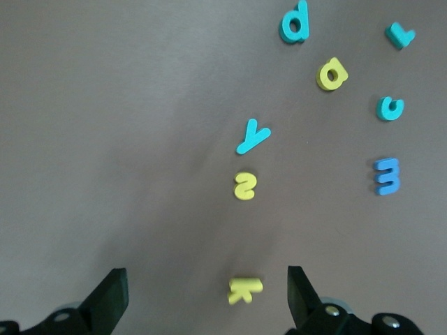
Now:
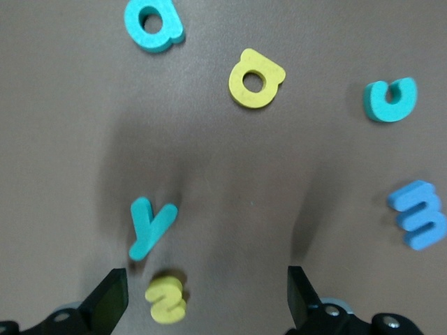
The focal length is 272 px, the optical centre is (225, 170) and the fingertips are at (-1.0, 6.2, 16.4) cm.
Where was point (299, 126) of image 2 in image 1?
[343, 108]
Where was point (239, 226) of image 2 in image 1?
[297, 154]
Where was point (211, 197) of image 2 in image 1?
[288, 132]
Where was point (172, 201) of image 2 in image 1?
[268, 127]
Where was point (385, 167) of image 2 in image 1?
[377, 145]
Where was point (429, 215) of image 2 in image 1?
[392, 176]
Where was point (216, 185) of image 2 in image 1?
[292, 126]
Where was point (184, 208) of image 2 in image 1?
[273, 133]
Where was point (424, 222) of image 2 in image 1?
[388, 180]
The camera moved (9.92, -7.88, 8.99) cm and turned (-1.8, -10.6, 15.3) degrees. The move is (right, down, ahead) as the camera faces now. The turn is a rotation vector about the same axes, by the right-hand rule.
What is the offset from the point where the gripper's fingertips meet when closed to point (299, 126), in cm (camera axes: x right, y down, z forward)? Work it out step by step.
Match in image 1: (343, 108)
Lens distortion: small
Corrected for the turn = (343, 108) rotated by (1.8, 10.6, -15.3) degrees = (385, 53)
Disparity in x = 385 - 299 = 86 px
Pixels from centre = 385 - 225 = 160 px
Depth = (focal length × move right - pixels from centre × move ahead) / disparity = (272 × 9.92 - 160 × 8.99) / 86 = (2698.24 - 1438.4) / 86 = 1259.84 / 86 = 14.6 cm
Right of the camera = (x - centre x) × depth / focal length = (299 - 225) × 14.6 / 272 = 4.0 cm
Down from the camera = (y - centre y) × depth / focal length = (126 - 170) × 14.6 / 272 = -2.4 cm
From the fingertips = (right, down, depth) - fingertips = (4.0, -2.4, 14.6) - (-1.0, 6.2, 16.4) = (5.0, -8.6, -1.8) cm
Would closing now pinch that exact spot? no
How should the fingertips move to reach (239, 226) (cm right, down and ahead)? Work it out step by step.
Match in image 1: (297, 154)
Lens distortion: small
Corrected for the turn = (297, 154) rotated by (1.8, 10.6, -15.3) degrees = (345, 117)
Disparity in y = 117 - 226 = -109 px
Pixels from centre = 117 - 170 = -53 px
Depth = (focal length × move down - pixels from centre × move ahead) / disparity = (272 × (-7.88) - (-53) × 8.99) / (-109) = (-2143.36 - (-476.47)) / (-109) = -1666.89 / (-109) = 15.3 cm
Right of the camera = (x - centre x) × depth / focal length = (239 - 225) × 15.3 / 272 = 0.8 cm
Down from the camera = (y - centre y) × depth / focal length = (226 - 170) × 15.3 / 272 = 3.2 cm
From the fingertips = (right, down, depth) - fingertips = (0.8, 3.2, 15.3) - (-1.0, 6.2, 16.4) = (1.8, -3.0, -1.1) cm
Would closing now pinch that exact spot? no
